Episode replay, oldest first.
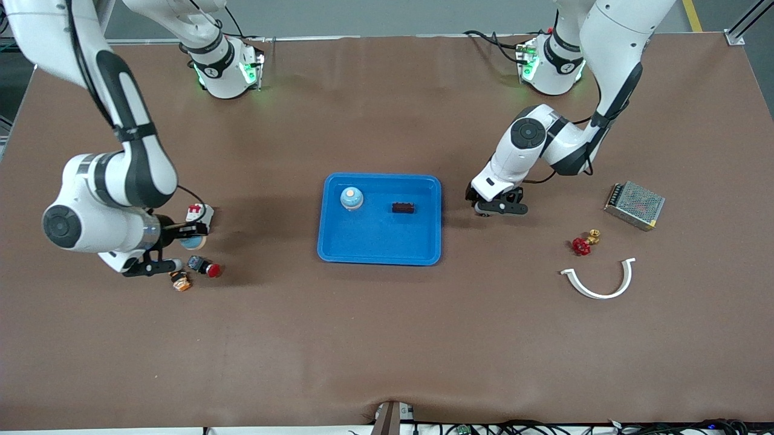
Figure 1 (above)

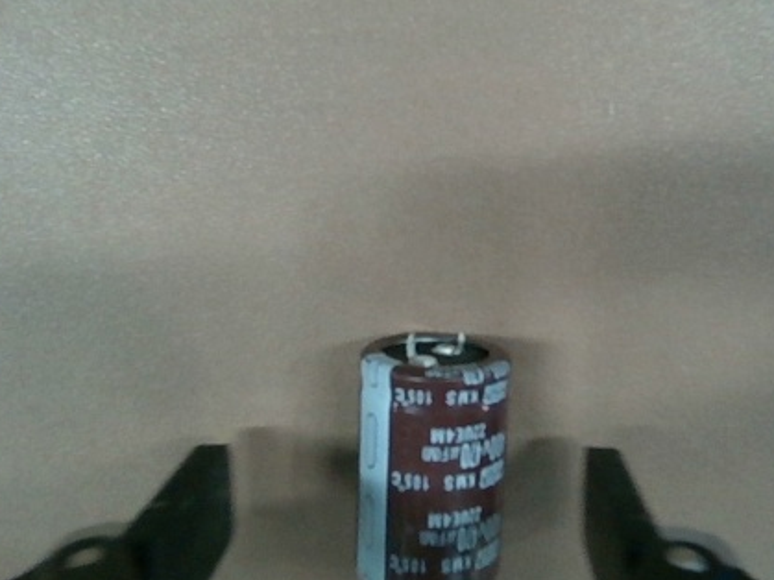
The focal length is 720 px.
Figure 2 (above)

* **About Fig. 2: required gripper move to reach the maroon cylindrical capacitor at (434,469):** right by 0.7 cm, up by 2.1 cm and back by 3.3 cm
